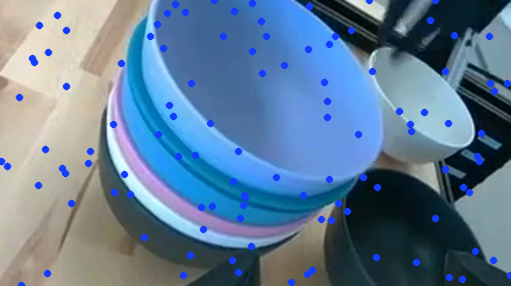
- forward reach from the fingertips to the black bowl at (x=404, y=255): 11.8 in
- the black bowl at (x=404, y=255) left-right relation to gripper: right
